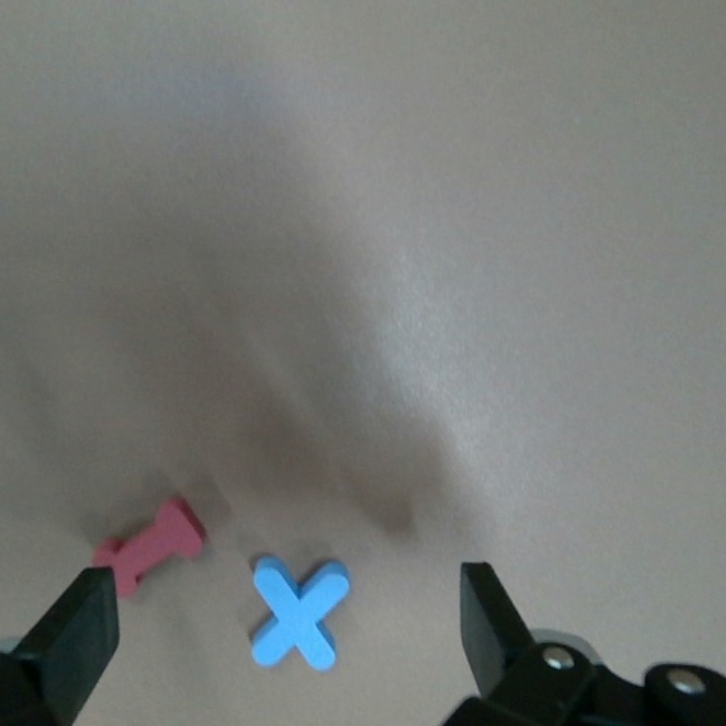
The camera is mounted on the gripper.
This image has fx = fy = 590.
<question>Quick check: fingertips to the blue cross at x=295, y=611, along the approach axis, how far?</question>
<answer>That'd be 9 millimeters.</answer>
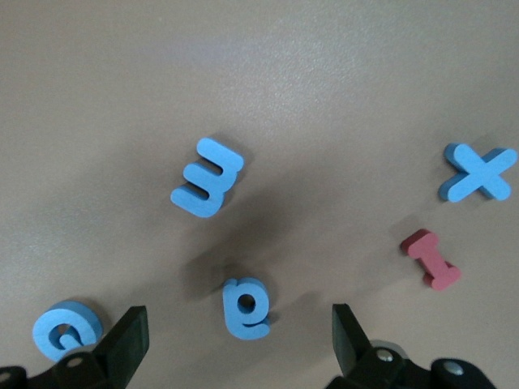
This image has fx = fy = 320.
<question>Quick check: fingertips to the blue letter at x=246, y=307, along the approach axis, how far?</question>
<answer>That'd be 8 millimeters.</answer>
